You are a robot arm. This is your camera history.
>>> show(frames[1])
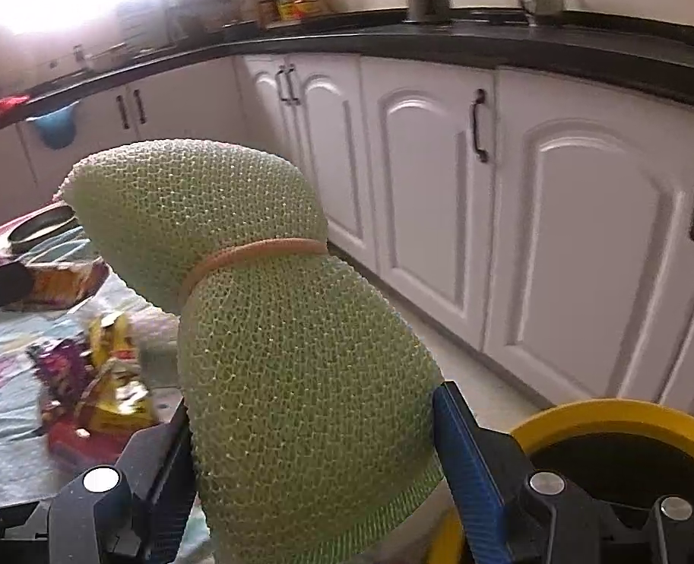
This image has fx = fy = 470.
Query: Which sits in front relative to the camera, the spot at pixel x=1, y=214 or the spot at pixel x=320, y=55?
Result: The spot at pixel x=320, y=55
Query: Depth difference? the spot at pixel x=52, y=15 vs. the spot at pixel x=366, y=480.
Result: ~1.43 meters
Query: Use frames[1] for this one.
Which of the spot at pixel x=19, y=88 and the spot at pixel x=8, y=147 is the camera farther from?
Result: The spot at pixel x=19, y=88
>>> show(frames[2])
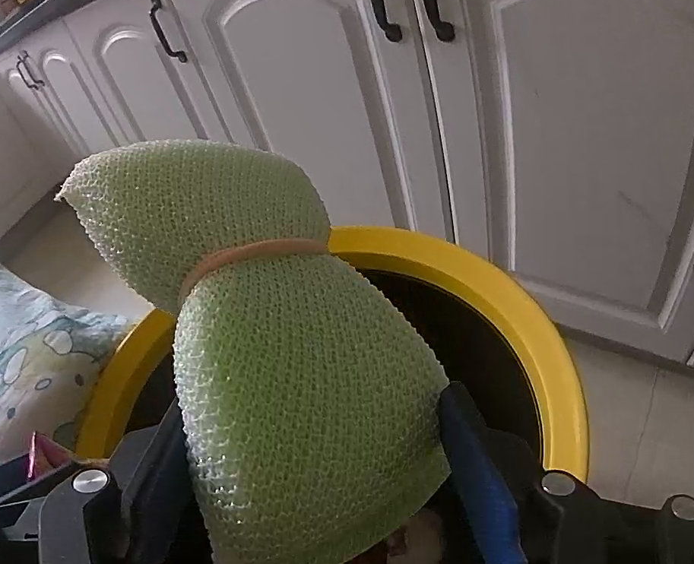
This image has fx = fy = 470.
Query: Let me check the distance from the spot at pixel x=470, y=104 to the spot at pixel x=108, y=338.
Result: ~0.43 meters
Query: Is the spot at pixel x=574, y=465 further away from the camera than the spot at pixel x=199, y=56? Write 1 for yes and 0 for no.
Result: 0
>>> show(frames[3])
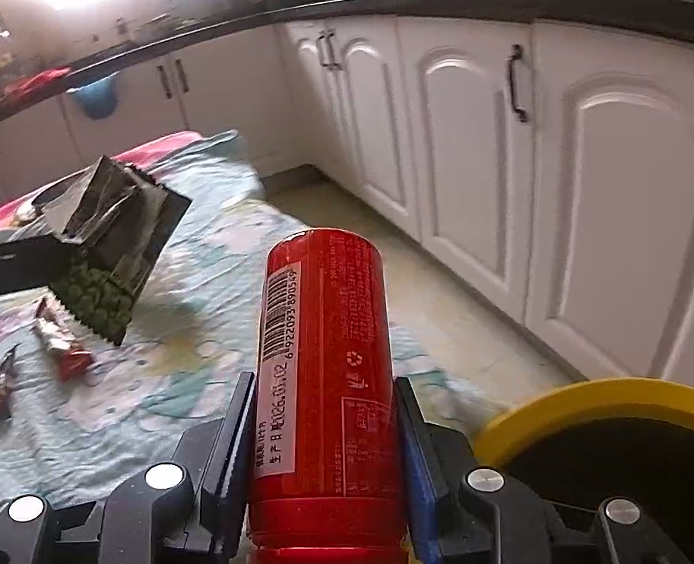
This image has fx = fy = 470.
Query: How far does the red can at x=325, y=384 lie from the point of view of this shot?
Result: ~0.10 meters
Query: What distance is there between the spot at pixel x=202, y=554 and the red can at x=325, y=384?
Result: ~0.05 meters
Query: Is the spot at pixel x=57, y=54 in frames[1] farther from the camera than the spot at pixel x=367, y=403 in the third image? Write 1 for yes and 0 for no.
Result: 1
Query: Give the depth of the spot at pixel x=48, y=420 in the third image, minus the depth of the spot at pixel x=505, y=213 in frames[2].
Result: -0.32 meters
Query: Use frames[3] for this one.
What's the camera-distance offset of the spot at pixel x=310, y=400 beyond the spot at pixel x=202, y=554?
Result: ~0.03 meters
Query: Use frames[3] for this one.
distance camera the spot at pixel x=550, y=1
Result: ~0.51 meters
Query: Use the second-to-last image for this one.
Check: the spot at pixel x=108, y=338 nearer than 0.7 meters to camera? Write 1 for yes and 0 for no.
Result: 1
